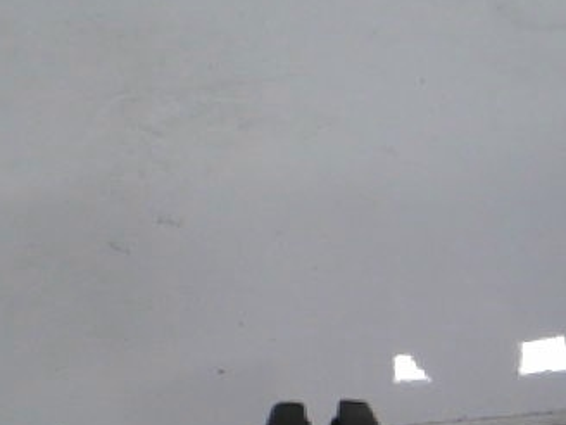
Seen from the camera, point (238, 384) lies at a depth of 6.9 inches.
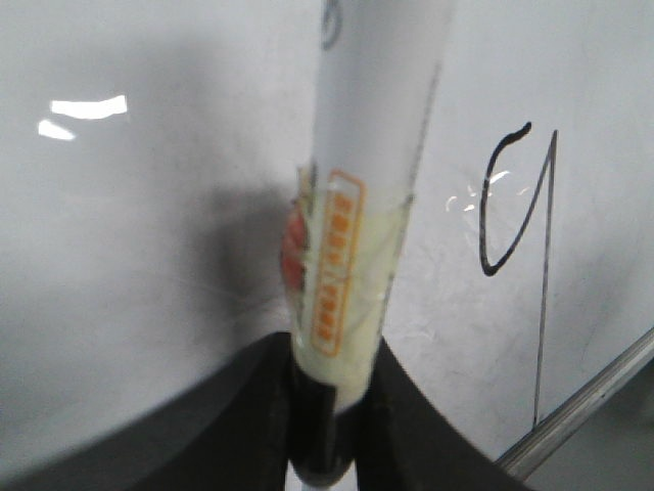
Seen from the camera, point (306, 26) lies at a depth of 4.1 inches.
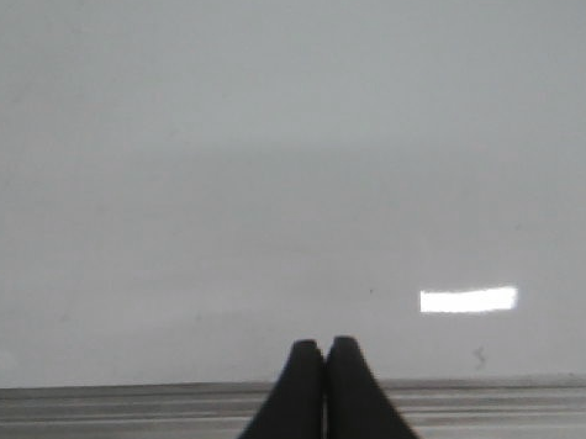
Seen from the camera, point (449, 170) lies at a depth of 8.1 inches.
